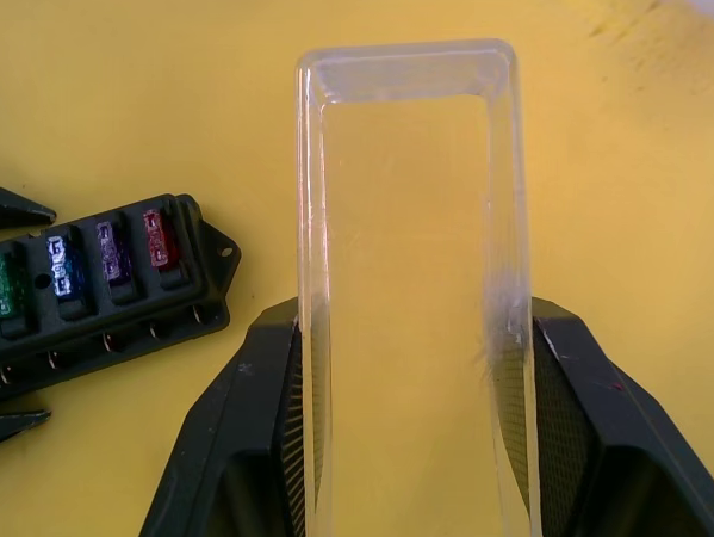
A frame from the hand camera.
Input: What distance is the spot at (x=197, y=351) from the camera at?
Output: The spot at (x=197, y=351) sits 6.6 inches from the camera.
Input: What is the depth value of the spot at (x=547, y=309)?
Output: The depth of the spot at (x=547, y=309) is 3.2 inches.
Input: In the actual world, the spot at (x=577, y=407) is how far from the spot at (x=538, y=304)?
Output: The straight-line distance between the spot at (x=577, y=407) and the spot at (x=538, y=304) is 1.0 inches.
Input: Which has the larger depth value, the spot at (x=709, y=80) or the spot at (x=20, y=319)?
Output: Measured from the camera, the farther of the spot at (x=709, y=80) and the spot at (x=20, y=319) is the spot at (x=709, y=80).
Input: The spot at (x=649, y=414) and the spot at (x=20, y=319): distance?
Output: distance from the spot at (x=649, y=414) to the spot at (x=20, y=319) is roughly 6.4 inches
Input: Can you see whether the spot at (x=577, y=407) or the spot at (x=538, y=304) is farther from the camera?
Output: Of the spot at (x=577, y=407) and the spot at (x=538, y=304), the one with the larger depth is the spot at (x=538, y=304).
Input: does the spot at (x=649, y=414) sit further than 4 inches away from the lens
Answer yes or no.
Output: No
